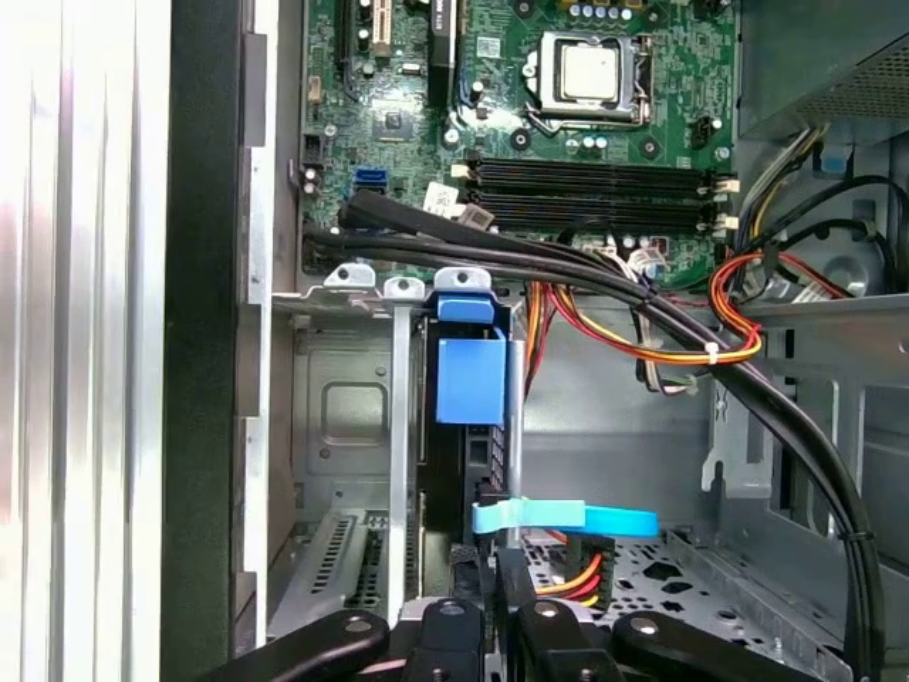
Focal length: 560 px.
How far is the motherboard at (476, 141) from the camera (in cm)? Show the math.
Real span ≈ 24.6 cm
Edge pixels: (302, 140), (732, 144)
Span in the image = √((732 − 302)² + (144 − 140)²) = 430 px
Depth = focal length × real span / span in the image = 560 × 24.6 / 430 = 32.0 cm
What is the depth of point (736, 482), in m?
0.284
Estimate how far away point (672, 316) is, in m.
0.256
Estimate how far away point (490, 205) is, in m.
0.309
